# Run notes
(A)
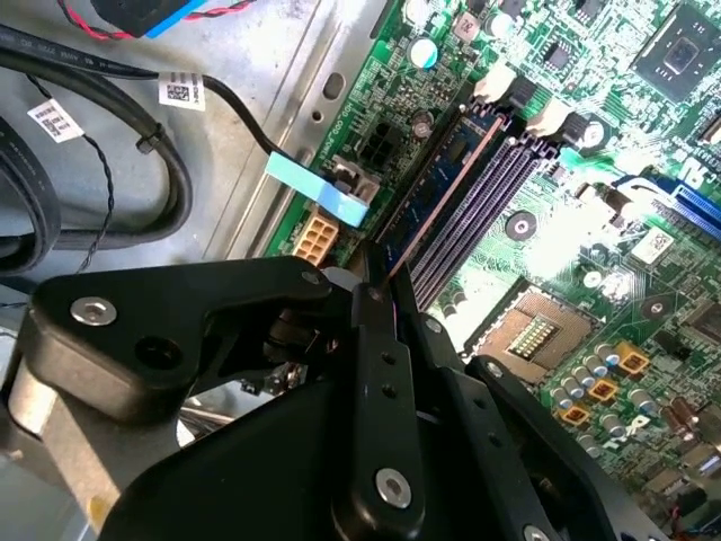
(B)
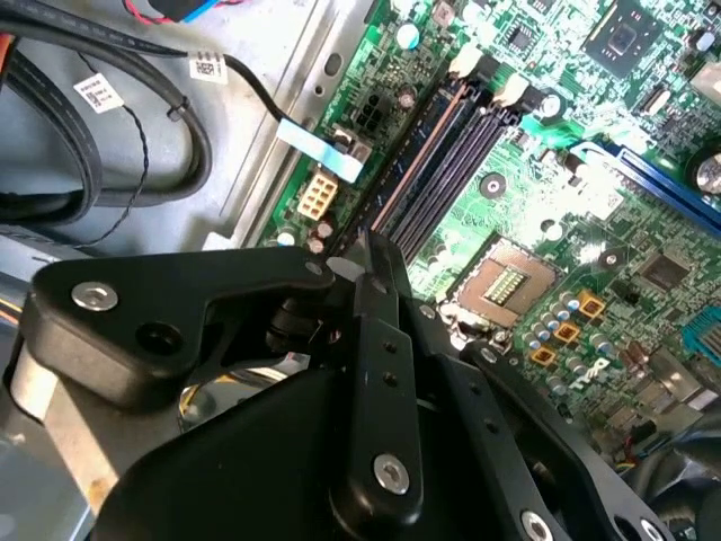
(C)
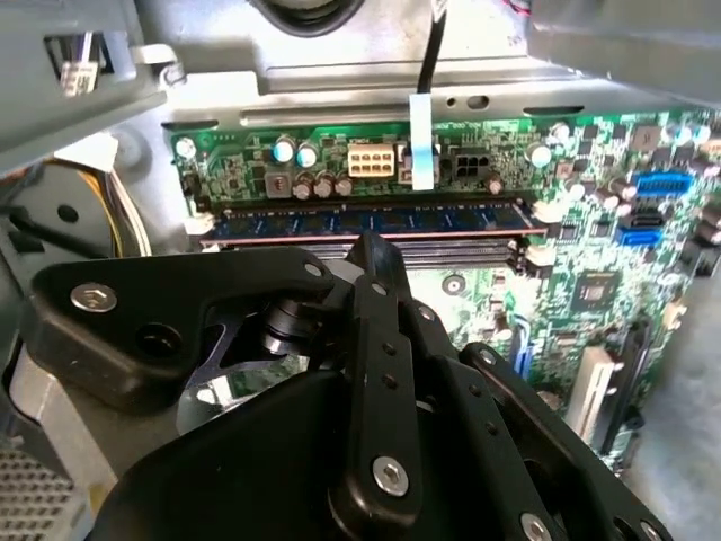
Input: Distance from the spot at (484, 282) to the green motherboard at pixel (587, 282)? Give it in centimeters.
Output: 5.2 centimetres.
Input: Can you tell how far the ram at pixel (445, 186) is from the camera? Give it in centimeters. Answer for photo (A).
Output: 13.2 centimetres.
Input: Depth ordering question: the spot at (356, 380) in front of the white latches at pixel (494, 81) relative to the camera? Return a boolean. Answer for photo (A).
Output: True
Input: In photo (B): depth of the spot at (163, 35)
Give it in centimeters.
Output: 17.7 centimetres.
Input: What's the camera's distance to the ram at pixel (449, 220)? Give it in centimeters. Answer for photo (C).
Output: 18.0 centimetres.
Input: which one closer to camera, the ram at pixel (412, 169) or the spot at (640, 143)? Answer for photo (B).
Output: The ram at pixel (412, 169).
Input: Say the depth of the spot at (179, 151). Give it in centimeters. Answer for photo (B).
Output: 20.4 centimetres.
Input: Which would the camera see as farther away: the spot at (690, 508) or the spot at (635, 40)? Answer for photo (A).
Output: The spot at (690, 508).
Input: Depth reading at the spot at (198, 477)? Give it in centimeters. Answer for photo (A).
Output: 5.7 centimetres.
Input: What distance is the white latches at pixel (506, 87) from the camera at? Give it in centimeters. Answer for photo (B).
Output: 16.3 centimetres.
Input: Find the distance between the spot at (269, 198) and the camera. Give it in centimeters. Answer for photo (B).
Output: 21.0 centimetres.
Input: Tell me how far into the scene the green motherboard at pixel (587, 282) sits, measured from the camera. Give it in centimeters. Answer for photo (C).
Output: 22.2 centimetres.
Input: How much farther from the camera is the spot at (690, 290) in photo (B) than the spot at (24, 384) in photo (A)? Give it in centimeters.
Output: 16.2 centimetres.
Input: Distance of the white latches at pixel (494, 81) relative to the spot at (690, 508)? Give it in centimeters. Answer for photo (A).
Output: 22.7 centimetres.
